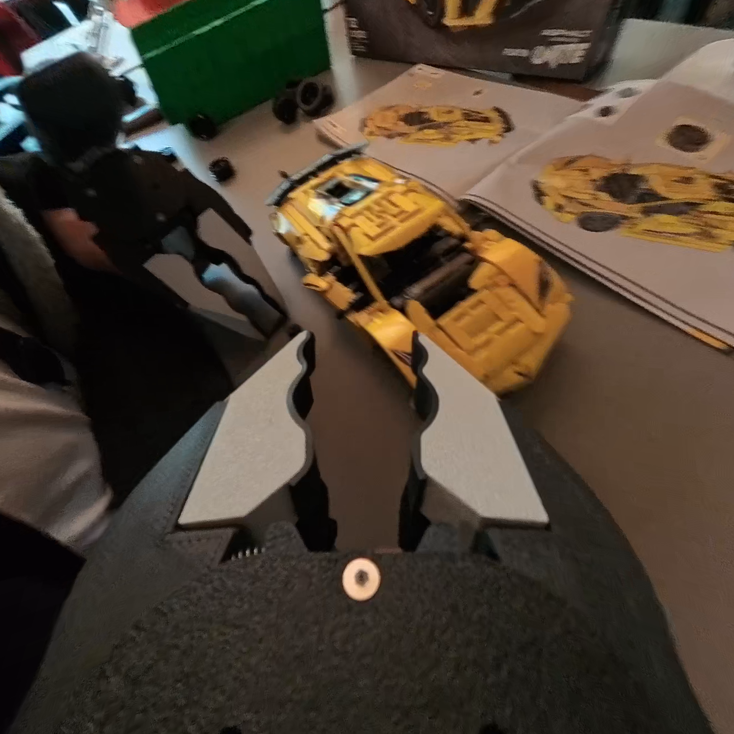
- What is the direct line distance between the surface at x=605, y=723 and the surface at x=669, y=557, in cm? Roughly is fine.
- 18 centimetres.
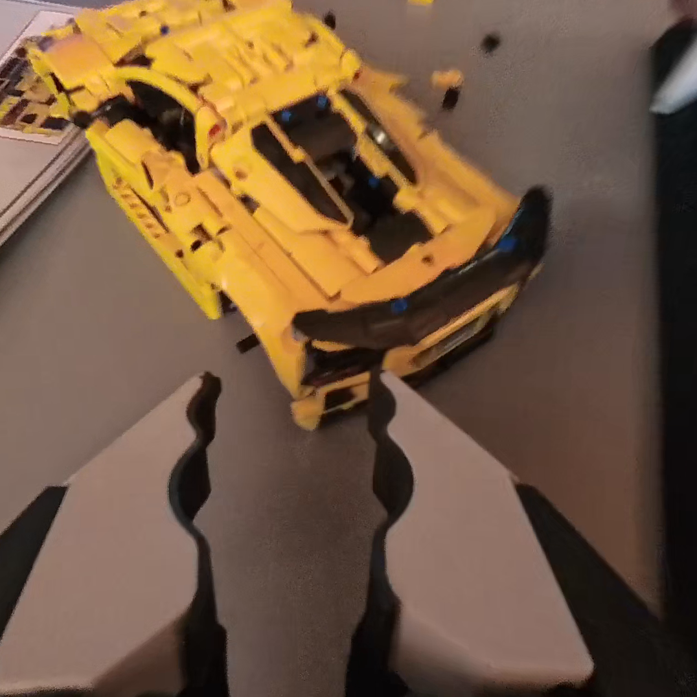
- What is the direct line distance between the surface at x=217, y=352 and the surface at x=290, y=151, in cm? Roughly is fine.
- 8 centimetres.
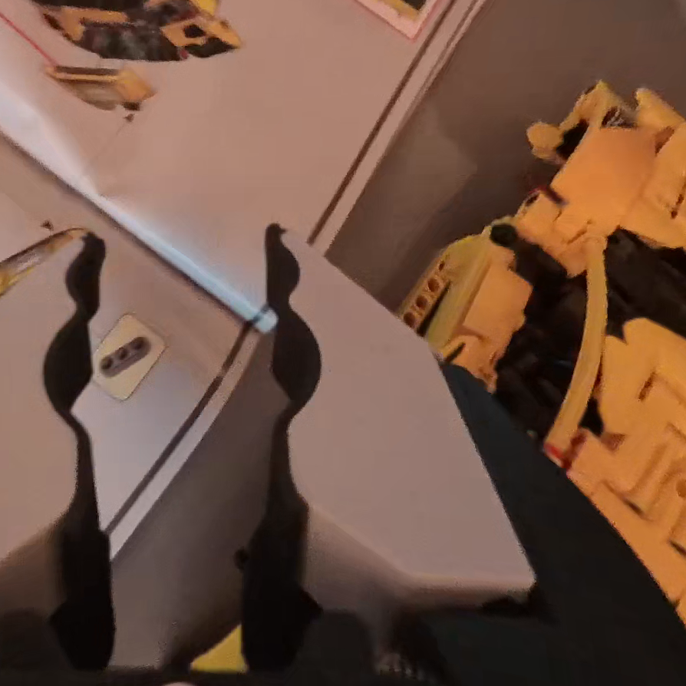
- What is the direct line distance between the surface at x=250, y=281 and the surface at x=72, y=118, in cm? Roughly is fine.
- 7 centimetres.
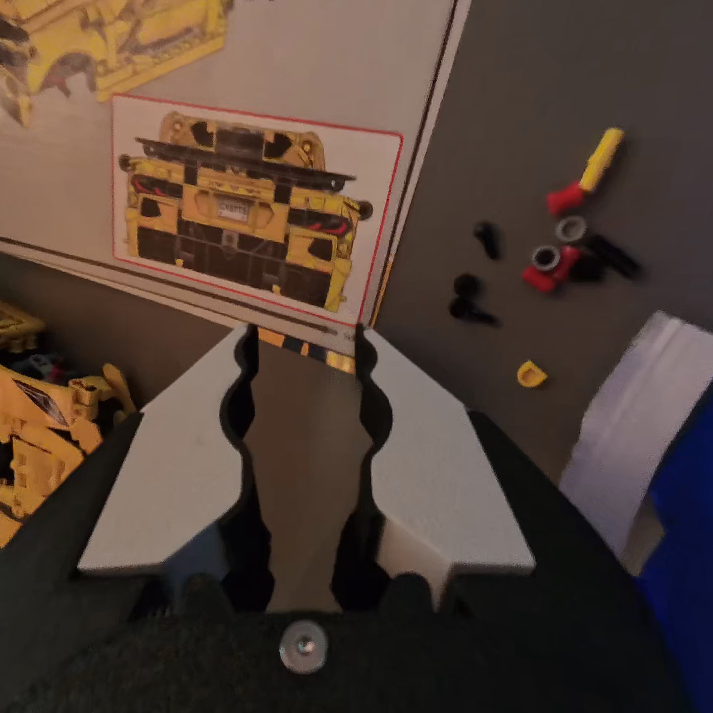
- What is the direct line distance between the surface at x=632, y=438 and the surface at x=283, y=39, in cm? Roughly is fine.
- 18 centimetres.
